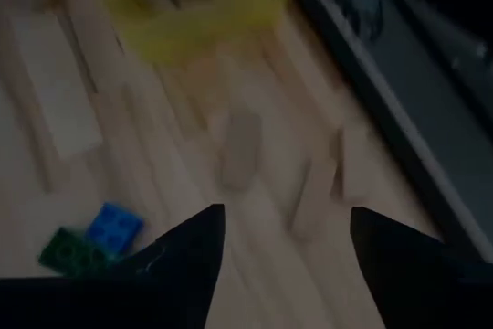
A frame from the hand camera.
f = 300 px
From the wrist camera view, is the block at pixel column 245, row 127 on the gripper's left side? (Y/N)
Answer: Y
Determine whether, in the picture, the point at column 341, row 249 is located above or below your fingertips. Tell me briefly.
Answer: The point at column 341, row 249 appears below the fingertips in the picture.
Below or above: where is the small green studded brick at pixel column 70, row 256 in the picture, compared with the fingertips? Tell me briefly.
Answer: In the picture, the small green studded brick at pixel column 70, row 256 is below the fingertips.
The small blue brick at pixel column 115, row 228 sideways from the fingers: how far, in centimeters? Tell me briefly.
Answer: 13.3 centimetres left, more or less.
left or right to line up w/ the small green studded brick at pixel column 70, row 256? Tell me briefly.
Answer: Left!
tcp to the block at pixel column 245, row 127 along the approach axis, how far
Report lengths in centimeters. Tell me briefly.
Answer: 18.7 centimetres from the fingertips.
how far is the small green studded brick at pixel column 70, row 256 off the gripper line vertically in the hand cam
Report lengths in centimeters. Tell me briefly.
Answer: Roughly 9.4 centimetres down.
